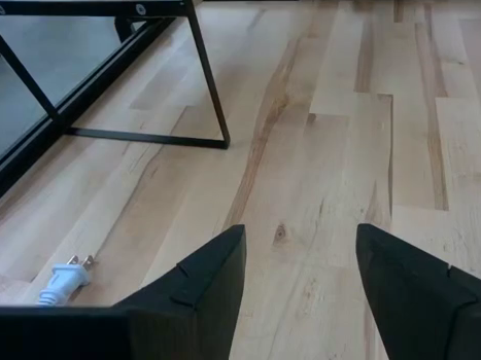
- lateral correction for the white plug: left
- Image-frame vertical shift to point the fingers at the white plug: down
- the white plug approach depth from the jaw tips (centimeters): 9.6
